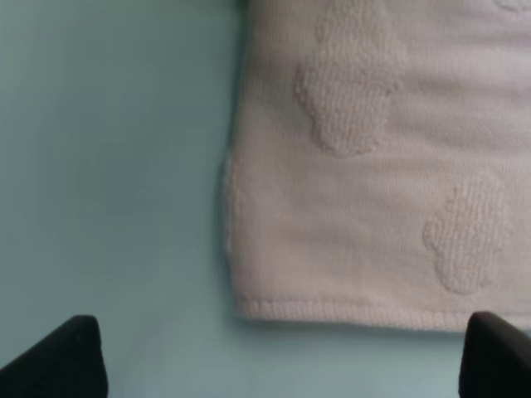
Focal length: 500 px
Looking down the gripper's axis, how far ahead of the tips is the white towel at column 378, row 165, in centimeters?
4.2 cm
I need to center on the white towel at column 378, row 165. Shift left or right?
right
